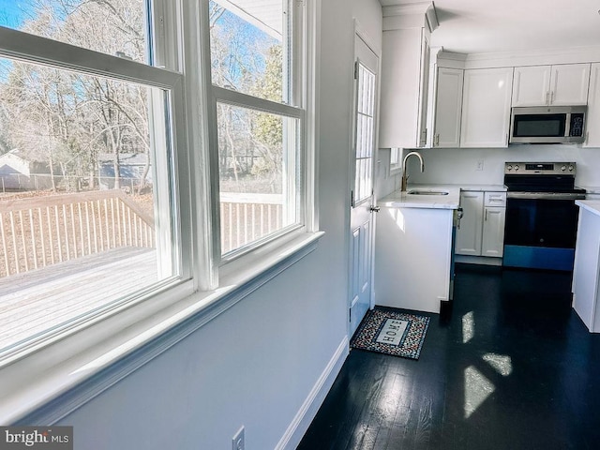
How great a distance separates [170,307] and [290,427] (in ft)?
3.42

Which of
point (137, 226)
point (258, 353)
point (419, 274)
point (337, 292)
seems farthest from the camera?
point (419, 274)

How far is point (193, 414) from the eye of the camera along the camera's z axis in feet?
3.64

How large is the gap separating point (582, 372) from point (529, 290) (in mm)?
1548

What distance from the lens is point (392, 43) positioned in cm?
320

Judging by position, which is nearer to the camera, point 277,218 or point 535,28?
point 277,218

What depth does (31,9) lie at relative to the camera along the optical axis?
2.36 feet

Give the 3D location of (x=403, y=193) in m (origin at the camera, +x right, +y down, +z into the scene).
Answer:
(0.96, -0.29, 3.94)

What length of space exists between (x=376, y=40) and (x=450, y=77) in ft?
6.51

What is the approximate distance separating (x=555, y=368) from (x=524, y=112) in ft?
9.77

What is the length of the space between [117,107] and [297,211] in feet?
3.47

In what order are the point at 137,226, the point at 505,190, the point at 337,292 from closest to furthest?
the point at 137,226, the point at 337,292, the point at 505,190

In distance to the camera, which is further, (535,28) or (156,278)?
(535,28)

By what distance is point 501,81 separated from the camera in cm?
457

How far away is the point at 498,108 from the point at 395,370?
11.2 feet

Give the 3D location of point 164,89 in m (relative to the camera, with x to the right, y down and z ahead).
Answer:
(-0.32, -0.32, 1.00)

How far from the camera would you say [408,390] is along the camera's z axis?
228 cm

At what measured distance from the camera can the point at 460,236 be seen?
4.68m

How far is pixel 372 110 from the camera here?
3.08m

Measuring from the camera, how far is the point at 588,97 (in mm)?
4312

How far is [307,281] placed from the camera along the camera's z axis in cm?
190

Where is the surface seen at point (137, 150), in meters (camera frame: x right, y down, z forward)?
(-0.37, -0.17, 0.96)

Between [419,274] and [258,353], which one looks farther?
[419,274]
